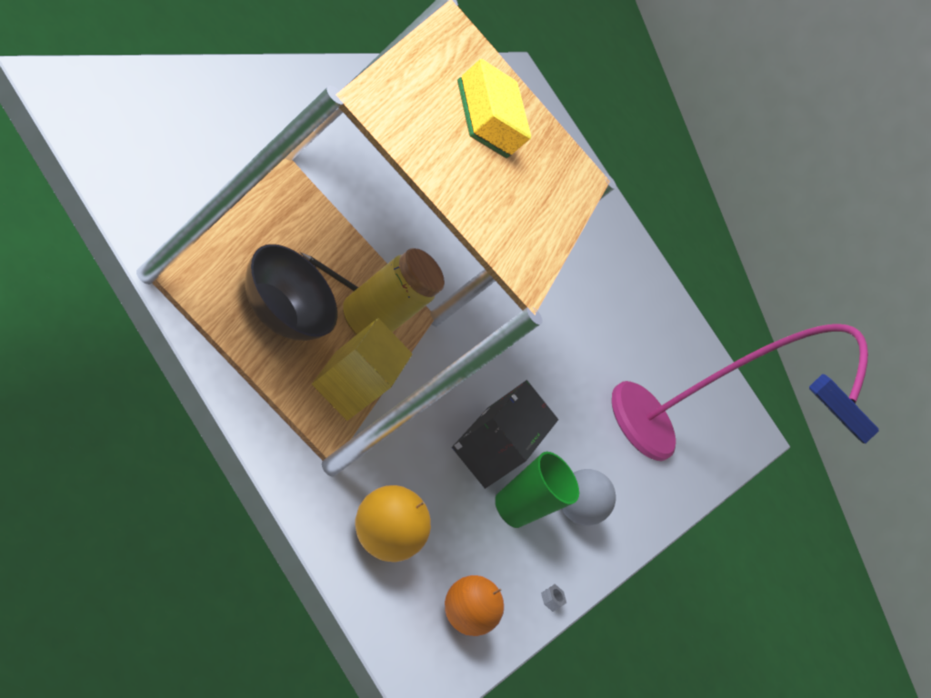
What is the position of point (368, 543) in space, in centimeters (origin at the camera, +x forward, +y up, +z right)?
(142.2, -19.5, -9.7)

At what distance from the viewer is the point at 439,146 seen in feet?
4.509

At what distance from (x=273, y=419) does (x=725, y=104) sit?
4239 millimetres

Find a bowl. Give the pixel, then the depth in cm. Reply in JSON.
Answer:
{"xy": [289, 294], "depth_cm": 157.3}

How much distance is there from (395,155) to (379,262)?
45.9cm

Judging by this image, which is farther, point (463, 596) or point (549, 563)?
point (549, 563)

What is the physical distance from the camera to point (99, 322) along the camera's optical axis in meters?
2.603

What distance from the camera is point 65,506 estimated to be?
2315mm

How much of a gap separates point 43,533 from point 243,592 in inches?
15.51

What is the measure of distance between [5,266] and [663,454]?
4.077 feet

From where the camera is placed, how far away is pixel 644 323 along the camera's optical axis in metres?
2.223

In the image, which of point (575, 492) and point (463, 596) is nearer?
point (463, 596)

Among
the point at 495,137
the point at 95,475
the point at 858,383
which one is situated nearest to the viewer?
the point at 495,137

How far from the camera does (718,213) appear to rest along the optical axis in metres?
5.248

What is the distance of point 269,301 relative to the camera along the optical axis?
1.544 metres

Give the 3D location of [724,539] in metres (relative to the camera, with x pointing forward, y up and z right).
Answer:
(3.893, -0.523, 0.710)

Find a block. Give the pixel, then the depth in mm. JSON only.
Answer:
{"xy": [362, 369], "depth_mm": 1497}

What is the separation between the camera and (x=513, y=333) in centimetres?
133.2

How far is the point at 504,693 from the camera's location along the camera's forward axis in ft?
9.382
